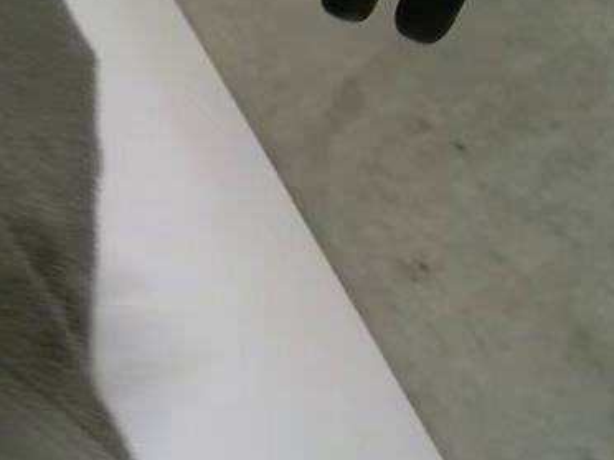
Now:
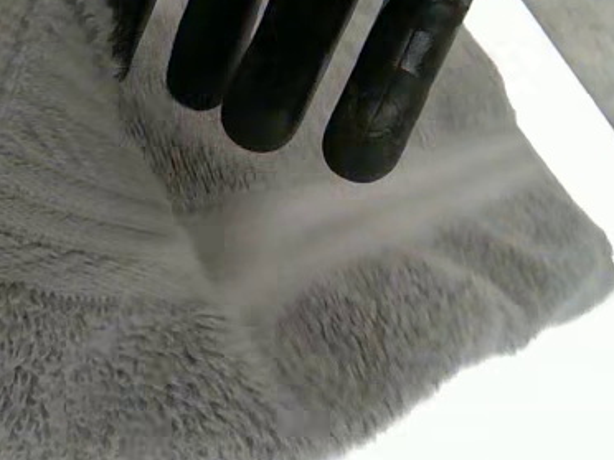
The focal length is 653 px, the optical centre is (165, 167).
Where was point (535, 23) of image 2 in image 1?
[345, 298]
